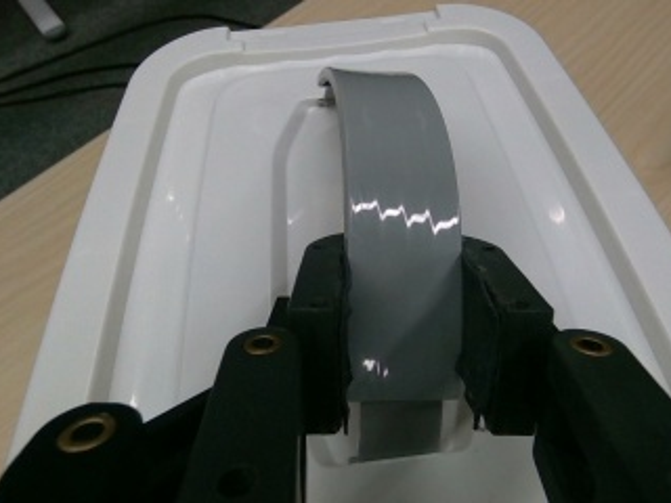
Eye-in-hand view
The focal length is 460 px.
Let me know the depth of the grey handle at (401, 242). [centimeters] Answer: 10cm
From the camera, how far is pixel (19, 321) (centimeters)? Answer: 33cm
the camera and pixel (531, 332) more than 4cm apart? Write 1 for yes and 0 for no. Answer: 1
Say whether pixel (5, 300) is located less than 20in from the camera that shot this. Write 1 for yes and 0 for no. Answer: 1
